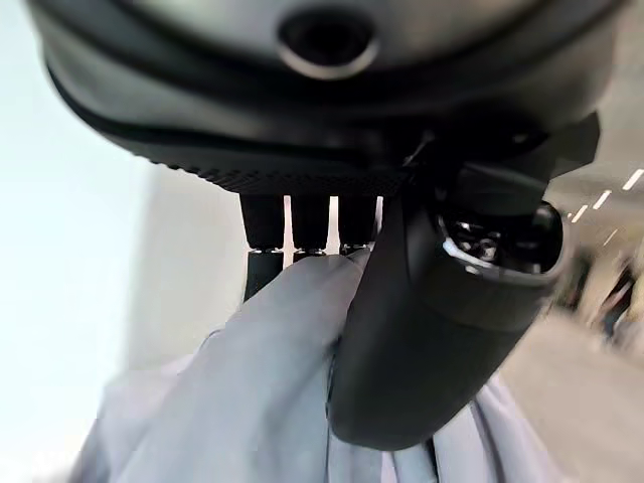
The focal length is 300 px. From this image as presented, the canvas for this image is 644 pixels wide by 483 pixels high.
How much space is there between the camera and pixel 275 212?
0.127 metres

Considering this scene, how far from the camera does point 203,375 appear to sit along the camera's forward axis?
9.5 centimetres

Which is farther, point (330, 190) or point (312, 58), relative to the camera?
point (330, 190)

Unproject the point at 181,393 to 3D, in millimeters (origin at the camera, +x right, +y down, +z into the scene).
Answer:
(-49, 44, 96)

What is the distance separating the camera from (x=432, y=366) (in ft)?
0.225

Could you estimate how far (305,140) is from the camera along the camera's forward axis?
0.178 feet

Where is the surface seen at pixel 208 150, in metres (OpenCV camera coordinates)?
(-0.024, -0.020, 0.058)

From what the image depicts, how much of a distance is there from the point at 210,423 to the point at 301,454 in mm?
28

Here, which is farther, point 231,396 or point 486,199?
point 231,396

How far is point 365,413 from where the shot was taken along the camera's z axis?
0.085 meters

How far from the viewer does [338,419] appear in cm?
9.1

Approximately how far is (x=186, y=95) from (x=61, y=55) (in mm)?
17

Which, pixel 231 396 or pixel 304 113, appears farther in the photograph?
pixel 231 396

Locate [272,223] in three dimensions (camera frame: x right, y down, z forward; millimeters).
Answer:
(-27, -12, 129)

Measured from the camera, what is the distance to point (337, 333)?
0.095 m

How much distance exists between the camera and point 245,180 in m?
0.077

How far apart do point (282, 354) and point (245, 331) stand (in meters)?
0.015

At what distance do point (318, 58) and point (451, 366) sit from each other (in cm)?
6.4

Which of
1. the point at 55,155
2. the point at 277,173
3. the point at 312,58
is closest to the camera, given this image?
the point at 312,58

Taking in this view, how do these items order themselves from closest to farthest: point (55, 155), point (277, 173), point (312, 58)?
point (312, 58) < point (277, 173) < point (55, 155)

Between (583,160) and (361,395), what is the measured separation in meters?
0.073

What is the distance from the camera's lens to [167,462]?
0.303 ft

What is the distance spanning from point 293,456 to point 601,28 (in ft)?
0.370
